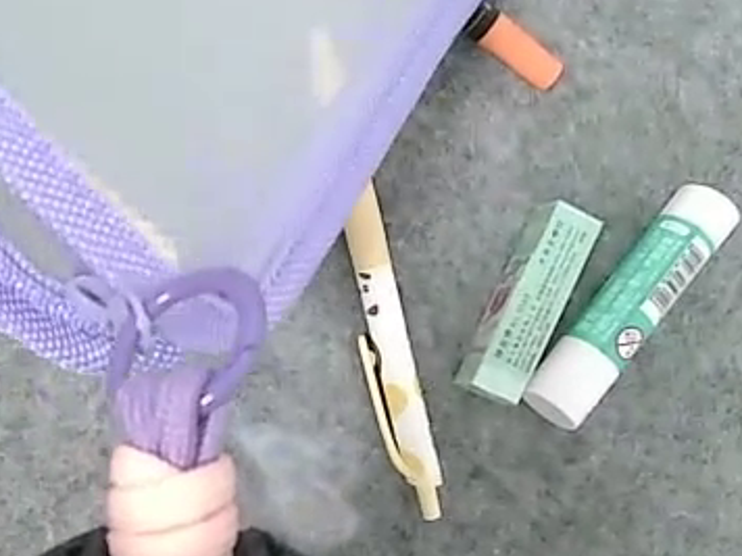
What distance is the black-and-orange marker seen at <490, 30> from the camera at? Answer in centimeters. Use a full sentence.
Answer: The estimated depth of the black-and-orange marker seen at <490, 30> from the camera is 27.6 centimeters.
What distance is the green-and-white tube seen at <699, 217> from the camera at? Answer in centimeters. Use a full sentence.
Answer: The estimated depth of the green-and-white tube seen at <699, 217> from the camera is 28.6 centimeters.
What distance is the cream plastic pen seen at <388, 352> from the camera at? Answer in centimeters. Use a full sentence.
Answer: The estimated depth of the cream plastic pen seen at <388, 352> from the camera is 27.9 centimeters.
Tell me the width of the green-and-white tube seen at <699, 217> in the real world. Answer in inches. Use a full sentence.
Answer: Edge to edge, the green-and-white tube seen at <699, 217> spans 0.8 inches.
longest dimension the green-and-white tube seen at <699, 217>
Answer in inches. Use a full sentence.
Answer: End to end, the green-and-white tube seen at <699, 217> spans about 3.4 inches.
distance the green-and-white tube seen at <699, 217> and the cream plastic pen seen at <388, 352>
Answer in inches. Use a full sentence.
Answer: The straight-line distance between the green-and-white tube seen at <699, 217> and the cream plastic pen seen at <388, 352> is 4.1 inches.
